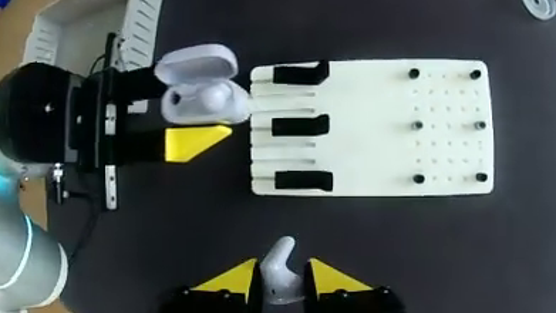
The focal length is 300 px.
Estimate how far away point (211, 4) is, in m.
0.393
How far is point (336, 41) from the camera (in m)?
0.352
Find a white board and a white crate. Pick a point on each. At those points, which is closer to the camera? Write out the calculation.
White board: at (400, 128), depth ≈ 32.7 cm
White crate: at (121, 2), depth ≈ 43.1 cm
Compare the depths: 32.7 < 43.1
Answer: white board
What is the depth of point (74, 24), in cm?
47.1
